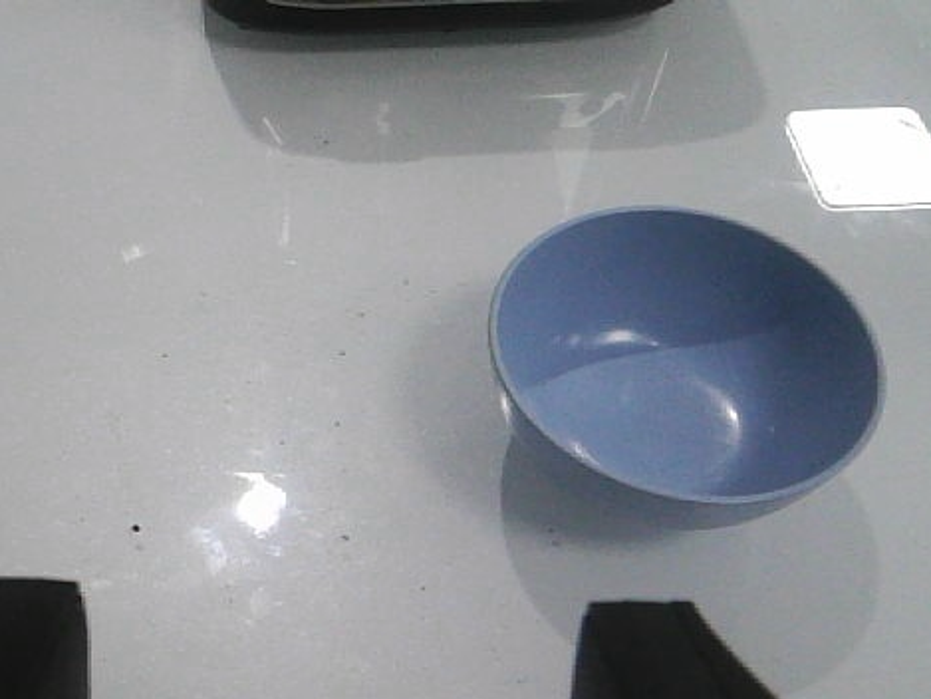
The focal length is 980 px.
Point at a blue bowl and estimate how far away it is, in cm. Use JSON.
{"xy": [691, 376], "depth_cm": 39.6}
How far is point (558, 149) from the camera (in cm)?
48.0
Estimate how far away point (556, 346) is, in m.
0.396
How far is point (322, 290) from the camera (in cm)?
42.9
